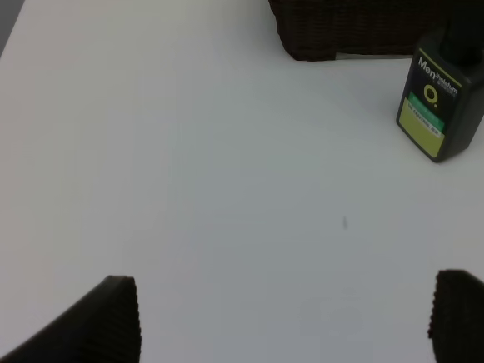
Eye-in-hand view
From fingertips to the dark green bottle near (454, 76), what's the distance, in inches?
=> 11 in
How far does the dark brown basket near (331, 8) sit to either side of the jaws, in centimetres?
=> right 5 cm
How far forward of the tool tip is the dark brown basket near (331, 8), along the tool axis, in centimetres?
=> 37 cm
